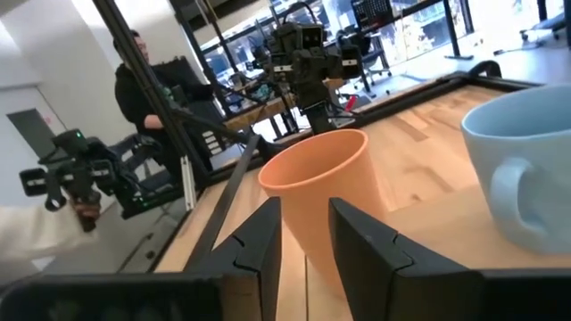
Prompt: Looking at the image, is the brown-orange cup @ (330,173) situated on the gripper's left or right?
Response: To center on the brown-orange cup @ (330,173), the arm must translate right.

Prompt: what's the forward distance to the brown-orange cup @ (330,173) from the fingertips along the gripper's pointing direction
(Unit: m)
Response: Ignoring sideways offset, the brown-orange cup @ (330,173) is ahead of the fingertips along the approach axis by 0.069 metres.

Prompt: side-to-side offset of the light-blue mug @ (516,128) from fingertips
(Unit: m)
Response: Measured left/right from the fingertips, the light-blue mug @ (516,128) sits 0.178 metres to the right.

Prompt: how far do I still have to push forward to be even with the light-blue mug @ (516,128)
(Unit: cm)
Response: The approach depth from the fingertips to the light-blue mug @ (516,128) is about 13.4 centimetres.

